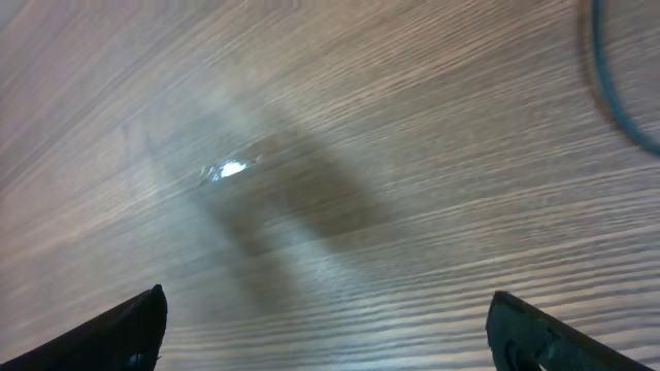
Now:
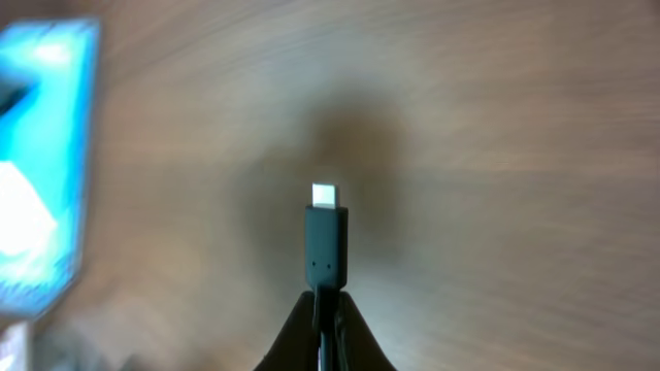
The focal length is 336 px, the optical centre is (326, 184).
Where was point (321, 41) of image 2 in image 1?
[251, 25]
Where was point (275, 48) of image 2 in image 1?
[205, 52]
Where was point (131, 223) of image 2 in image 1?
[56, 326]
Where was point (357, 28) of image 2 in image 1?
out of view
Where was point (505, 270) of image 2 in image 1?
[515, 141]
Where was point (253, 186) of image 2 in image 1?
[210, 197]
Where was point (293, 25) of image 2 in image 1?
[219, 23]
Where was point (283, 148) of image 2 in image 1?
[236, 141]
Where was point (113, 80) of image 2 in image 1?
[18, 168]
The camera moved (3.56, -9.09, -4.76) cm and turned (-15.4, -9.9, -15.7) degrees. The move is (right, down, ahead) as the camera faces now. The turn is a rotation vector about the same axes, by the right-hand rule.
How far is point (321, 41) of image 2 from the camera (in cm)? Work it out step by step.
Same point in image 1: (251, 25)
Lens distortion: small
Corrected for the turn = (251, 25) rotated by (15.4, 9.9, 15.7) degrees = (369, -111)
Disparity in y = -111 - 41 = -152 px
Pixels from centre = -111 - 184 = -295 px
Depth = (focal length * move down - pixels from centre * move ahead) / disparity = (336 * (-9.09) - (-295) * (-4.76)) / (-152) = (-3054.24 - 1404.2) / (-152) = -4458.44 / (-152) = 29.3 cm
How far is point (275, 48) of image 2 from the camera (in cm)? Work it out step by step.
Same point in image 1: (205, 52)
Lens distortion: small
Corrected for the turn = (205, 52) rotated by (15.4, 9.9, 15.7) degrees = (310, -84)
Disparity in y = -84 - 48 = -132 px
Pixels from centre = -84 - 184 = -268 px
Depth = (focal length * move down - pixels from centre * move ahead) / disparity = (336 * (-9.09) - (-268) * (-4.76)) / (-132) = (-3054.24 - 1275.68) / (-132) = -4329.92 / (-132) = 32.8 cm
